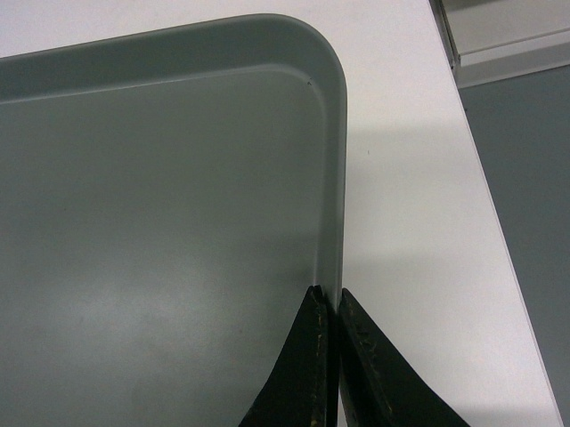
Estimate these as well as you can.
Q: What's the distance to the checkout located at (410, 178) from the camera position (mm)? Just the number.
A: 219
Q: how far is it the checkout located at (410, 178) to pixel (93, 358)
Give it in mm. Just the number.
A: 187
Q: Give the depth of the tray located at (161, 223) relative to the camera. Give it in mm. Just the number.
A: 124
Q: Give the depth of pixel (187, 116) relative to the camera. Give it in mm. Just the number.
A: 139
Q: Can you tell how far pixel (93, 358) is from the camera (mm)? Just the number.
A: 112
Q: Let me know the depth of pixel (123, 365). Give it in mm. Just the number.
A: 110
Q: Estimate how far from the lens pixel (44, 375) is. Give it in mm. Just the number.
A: 115
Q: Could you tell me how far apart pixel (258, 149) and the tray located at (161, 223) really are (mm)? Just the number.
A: 43
